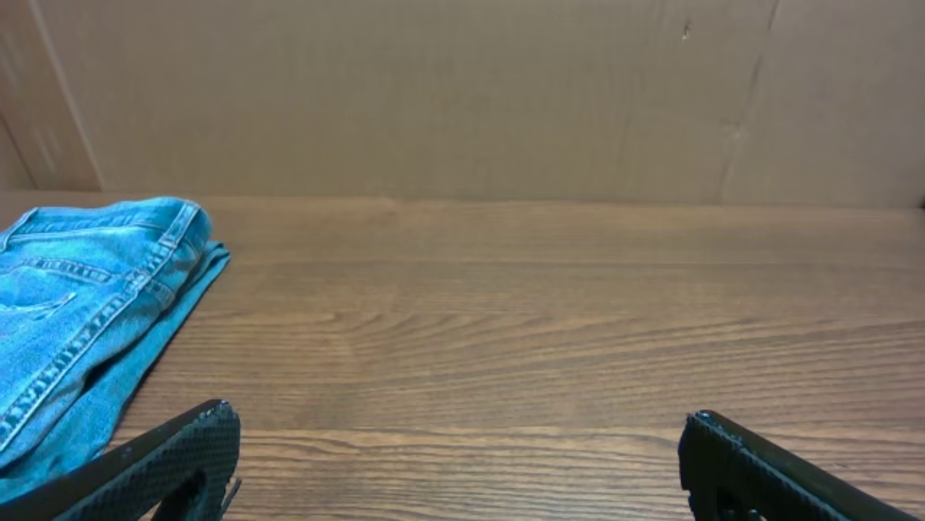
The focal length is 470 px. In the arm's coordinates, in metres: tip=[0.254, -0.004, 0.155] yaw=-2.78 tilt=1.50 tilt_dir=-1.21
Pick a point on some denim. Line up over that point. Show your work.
Denim: at (110, 268)
Going straight down, the gripper lands: below the image
Offset right in the image ≈ -0.264 m
Offset up in the image ≈ 0.238 m
Image right, in the arm's axes = (cos(yaw), sin(yaw)) = (cos(-2.78), sin(-2.78)) = (-0.935, -0.354)
Image up, in the arm's axes = (-sin(yaw), cos(yaw)) = (0.354, -0.935)
Move = offset right × image right + offset up × image up = -0.264 × (-0.935, -0.354) + 0.238 × (0.354, -0.935) = (0.331, -0.129) m
Goal = tip + move = (0.254, -0.004) + (0.331, -0.129) = (0.585, -0.133) m
Distance to move = √(0.331² + (-0.129)²) = 0.355 m
Already lined up (within 0.02 m)? 0.355 ≥ 0.02, so no
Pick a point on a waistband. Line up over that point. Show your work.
Waistband: at (168, 214)
Going straight down, the gripper lands: below the image
Offset right in the image ≈ -0.240 m
Offset up in the image ≈ 0.285 m
Image right, in the arm's axes = (cos(yaw), sin(yaw)) = (cos(-2.78), sin(-2.78)) = (-0.935, -0.354)
Image up, in the arm's axes = (-sin(yaw), cos(yaw)) = (0.354, -0.935)
Move = offset right × image right + offset up × image up = -0.240 × (-0.935, -0.354) + 0.285 × (0.354, -0.935) = (0.325, -0.182) m
Goal = tip + move = (0.254, -0.004) + (0.325, -0.182) = (0.579, -0.186) m
Distance to move = √(0.325² + (-0.182)²) = 0.372 m
Already lined up (within 0.02 m)? 0.372 ≥ 0.02, so no
